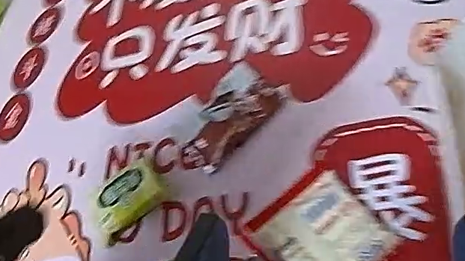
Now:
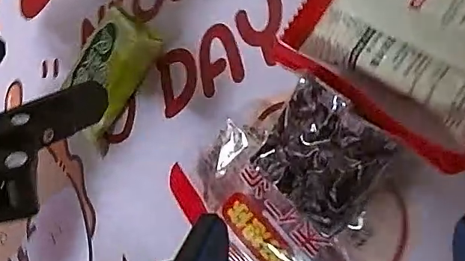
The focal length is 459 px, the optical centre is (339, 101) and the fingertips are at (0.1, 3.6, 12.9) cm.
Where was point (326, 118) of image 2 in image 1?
out of view
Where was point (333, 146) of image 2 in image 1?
out of view
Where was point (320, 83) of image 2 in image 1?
[259, 257]
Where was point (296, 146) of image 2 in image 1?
out of view
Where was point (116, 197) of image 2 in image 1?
out of view
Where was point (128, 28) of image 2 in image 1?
[151, 177]
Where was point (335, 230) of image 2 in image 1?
out of view
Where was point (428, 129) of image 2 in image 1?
out of view
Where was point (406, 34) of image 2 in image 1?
[310, 247]
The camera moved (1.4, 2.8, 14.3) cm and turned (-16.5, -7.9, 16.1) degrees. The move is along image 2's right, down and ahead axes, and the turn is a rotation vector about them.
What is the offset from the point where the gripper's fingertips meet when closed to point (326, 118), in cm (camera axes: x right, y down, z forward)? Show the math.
Same point in image 1: out of view, so can't triangulate
Depth by eye ~ 14.2 cm
Right of the camera = (x - centre x) * depth / focal length = (326 - 339) * 14.2 / 459 = -0.4 cm
Down from the camera = (y - centre y) * depth / focal length = (118 - 101) * 14.2 / 459 = 0.5 cm
From the fingertips = (right, down, depth) - fingertips = (-0.4, 0.5, 14.2) - (0.1, 3.6, 12.9) = (-0.5, -3.1, 1.3) cm
If I closed now, would that point be between the fingertips? no
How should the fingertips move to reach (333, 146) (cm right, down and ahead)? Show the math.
Same point in image 1: out of view, so can't triangulate
Depth by eye ~ 14.2 cm
Right of the camera = (x - centre x) * depth / focal length = (333 - 339) * 14.2 / 459 = -0.2 cm
Down from the camera = (y - centre y) * depth / focal length = (146 - 101) * 14.2 / 459 = 1.4 cm
From the fingertips = (right, down, depth) - fingertips = (-0.2, 1.4, 14.2) - (0.1, 3.6, 12.9) = (-0.3, -2.2, 1.3) cm
If I closed now, would that point be between the fingertips? no
